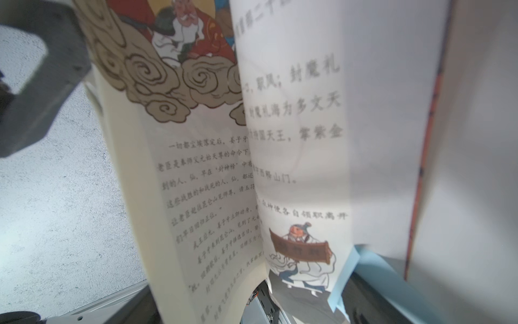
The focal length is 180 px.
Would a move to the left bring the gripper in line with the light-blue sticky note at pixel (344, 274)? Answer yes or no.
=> No
